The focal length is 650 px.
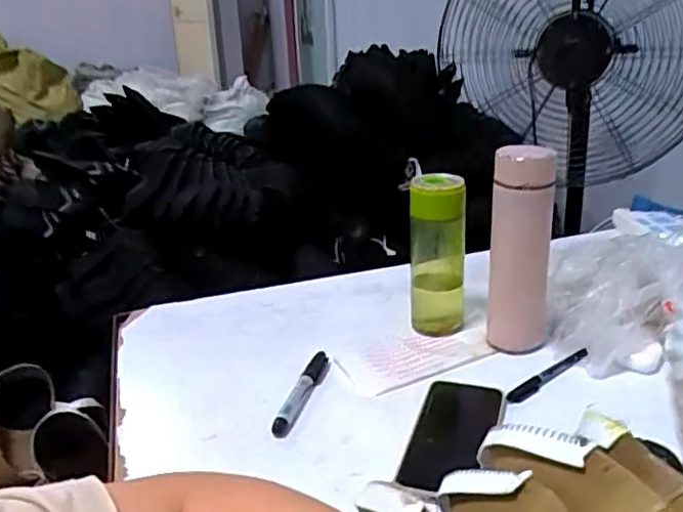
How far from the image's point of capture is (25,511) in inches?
11.28

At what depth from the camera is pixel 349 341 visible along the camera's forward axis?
788 mm

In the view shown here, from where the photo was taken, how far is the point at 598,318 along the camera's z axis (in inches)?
27.09

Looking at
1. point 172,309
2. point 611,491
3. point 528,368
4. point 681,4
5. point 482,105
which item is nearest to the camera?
point 611,491

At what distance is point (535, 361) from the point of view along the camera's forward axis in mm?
724

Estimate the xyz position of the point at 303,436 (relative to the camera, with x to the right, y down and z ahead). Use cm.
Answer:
(-3.6, 17.4, 63.2)

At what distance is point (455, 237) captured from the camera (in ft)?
2.595

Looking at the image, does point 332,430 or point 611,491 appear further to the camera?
point 332,430

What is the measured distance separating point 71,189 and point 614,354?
1521 millimetres

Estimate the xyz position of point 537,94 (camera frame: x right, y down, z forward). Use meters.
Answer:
(0.457, -0.377, 1.498)

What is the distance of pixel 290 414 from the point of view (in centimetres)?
64.3

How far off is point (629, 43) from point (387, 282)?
2.766 ft

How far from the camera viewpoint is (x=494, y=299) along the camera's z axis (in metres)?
0.757

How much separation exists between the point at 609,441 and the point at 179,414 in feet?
1.436

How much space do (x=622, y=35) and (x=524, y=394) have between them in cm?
101.5

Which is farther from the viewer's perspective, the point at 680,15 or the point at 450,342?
the point at 680,15

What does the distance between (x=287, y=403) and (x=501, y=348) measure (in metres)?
0.269

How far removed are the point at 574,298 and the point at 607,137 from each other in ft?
2.967

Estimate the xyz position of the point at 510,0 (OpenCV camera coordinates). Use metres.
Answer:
(0.377, -0.570, 1.434)

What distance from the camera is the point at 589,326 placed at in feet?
2.281

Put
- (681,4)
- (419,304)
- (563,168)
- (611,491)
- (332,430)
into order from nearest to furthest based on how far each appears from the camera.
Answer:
1. (611,491)
2. (332,430)
3. (419,304)
4. (681,4)
5. (563,168)

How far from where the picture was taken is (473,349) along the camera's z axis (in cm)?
76.5
